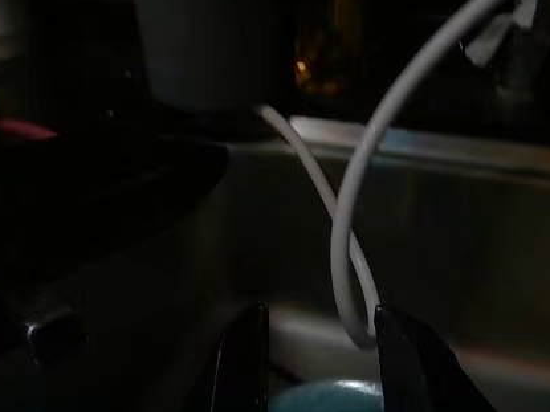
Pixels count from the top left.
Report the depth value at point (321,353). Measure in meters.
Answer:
0.466
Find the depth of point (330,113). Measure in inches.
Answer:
17.0
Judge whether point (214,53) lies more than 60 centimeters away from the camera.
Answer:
No
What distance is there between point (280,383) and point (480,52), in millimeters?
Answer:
313
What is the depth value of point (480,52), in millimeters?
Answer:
403
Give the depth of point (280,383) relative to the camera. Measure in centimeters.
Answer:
45.7
